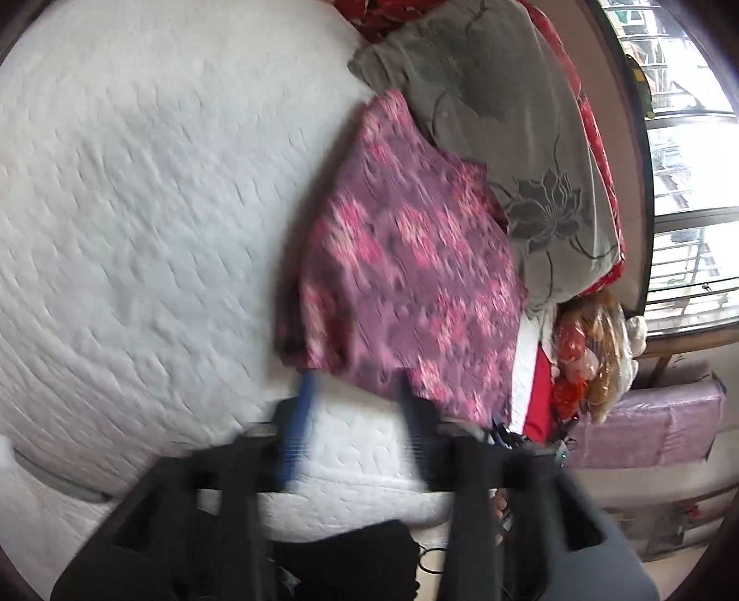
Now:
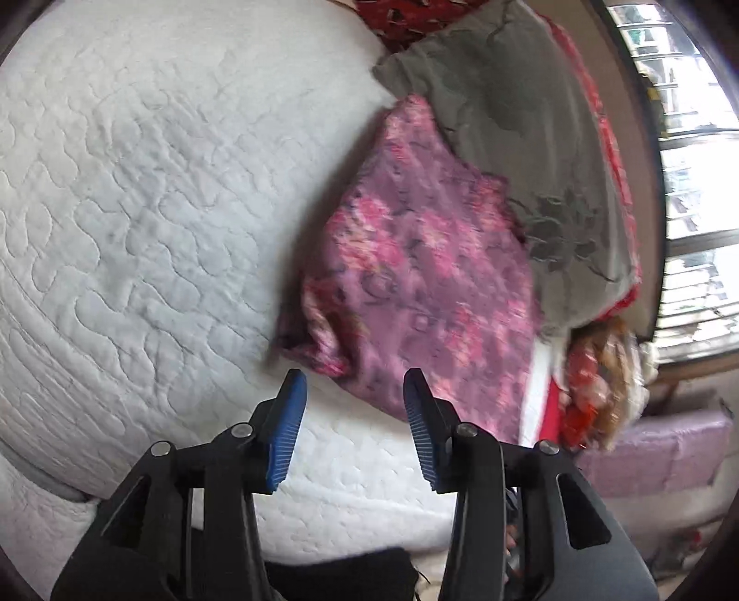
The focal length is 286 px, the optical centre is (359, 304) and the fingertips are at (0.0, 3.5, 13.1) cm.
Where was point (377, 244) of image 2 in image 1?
[357, 243]
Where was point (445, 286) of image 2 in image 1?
[425, 275]
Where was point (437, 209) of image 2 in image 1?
[415, 203]
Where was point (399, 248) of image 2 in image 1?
[378, 244]
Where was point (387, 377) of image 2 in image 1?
[375, 365]
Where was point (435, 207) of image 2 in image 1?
[413, 201]
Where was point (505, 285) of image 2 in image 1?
[485, 267]
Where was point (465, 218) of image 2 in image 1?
[445, 206]
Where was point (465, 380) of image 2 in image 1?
[449, 362]
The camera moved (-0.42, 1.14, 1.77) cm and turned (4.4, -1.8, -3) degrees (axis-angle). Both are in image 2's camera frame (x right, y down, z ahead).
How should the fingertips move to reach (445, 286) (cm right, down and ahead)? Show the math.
Same point in image 1: (425, 275)
Lens distortion: small
Without the rotation = (425, 275) rotated by (-4.4, 1.8, 3) degrees = (435, 301)
Shift in y = 301 - 286 = 15 px
Pixels from centre = 301 - 304 = -3 px
Depth = (focal length * move down - pixels from centre * move ahead) / shift = (286 * 1.14 - (-3) * 1.77) / 15 = (326.04 - (-5.31)) / 15 = 331.35 / 15 = 22.1 cm
Right of the camera ~ 6.9 cm
Down from the camera ~ -1.4 cm
Offset = (right, down, depth) - fingertips = (6.9, -1.4, 22.1) - (0.0, 3.5, 13.1) = (6.9, -4.9, 9.0) cm
If I closed now, would that point be between the fingertips? no
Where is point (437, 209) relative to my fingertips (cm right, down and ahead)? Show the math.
Same point in image 1: (415, 203)
Lens distortion: small
Without the rotation = (415, 203) rotated by (-4.4, 1.8, 3) degrees = (428, 230)
Shift in y = 230 - 209 = 21 px
Pixels from centre = 230 - 304 = -74 px
Depth = (focal length * move down - pixels from centre * move ahead) / shift = (286 * 1.14 - (-74) * 1.77) / 21 = (326.04 - (-130.98)) / 21 = 457.02 / 21 = 21.8 cm
Right of the camera ~ 6.4 cm
Down from the camera ~ -7.7 cm
Offset = (right, down, depth) - fingertips = (6.4, -7.7, 21.8) - (0.0, 3.5, 13.1) = (6.4, -11.2, 8.7) cm
If I closed now, would that point be between the fingertips? no
